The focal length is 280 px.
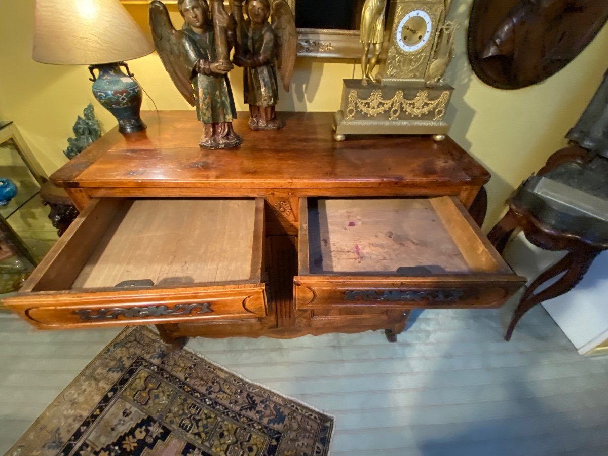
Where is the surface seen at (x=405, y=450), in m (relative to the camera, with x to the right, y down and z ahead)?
(0.35, 0.77, 0.97)

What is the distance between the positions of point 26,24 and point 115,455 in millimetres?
1453

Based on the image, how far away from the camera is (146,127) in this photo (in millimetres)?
956

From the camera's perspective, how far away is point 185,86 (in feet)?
2.66

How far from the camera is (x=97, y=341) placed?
1.21m

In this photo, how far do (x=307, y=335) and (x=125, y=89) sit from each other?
3.70 ft

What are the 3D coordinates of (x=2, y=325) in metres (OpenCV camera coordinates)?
(-1.35, 0.44, 1.26)

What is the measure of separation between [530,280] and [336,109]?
1.31 meters

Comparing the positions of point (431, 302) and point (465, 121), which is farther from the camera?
point (465, 121)

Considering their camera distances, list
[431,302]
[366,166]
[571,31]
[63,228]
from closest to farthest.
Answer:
[431,302] → [366,166] → [571,31] → [63,228]

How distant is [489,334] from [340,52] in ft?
4.46

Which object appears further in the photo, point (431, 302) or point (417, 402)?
point (417, 402)

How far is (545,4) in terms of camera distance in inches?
36.4

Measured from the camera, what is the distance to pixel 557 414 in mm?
1068

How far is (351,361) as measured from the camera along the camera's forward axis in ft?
3.90

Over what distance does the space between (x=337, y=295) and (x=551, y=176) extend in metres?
0.91

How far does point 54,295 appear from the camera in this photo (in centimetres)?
54

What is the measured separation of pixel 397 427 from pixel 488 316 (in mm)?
727

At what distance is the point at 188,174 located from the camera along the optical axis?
0.74 metres

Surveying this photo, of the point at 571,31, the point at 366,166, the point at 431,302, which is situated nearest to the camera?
the point at 431,302

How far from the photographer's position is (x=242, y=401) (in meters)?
1.05

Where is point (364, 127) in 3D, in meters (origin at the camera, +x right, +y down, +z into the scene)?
(0.19, -0.32, 0.89)

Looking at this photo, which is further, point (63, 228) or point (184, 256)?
point (63, 228)
